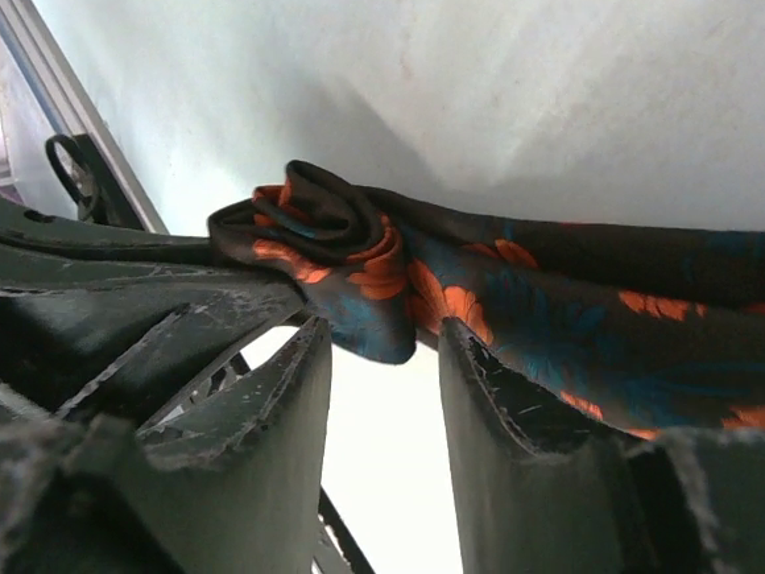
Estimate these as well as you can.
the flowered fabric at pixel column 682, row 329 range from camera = 4.3 inches
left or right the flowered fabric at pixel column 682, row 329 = right
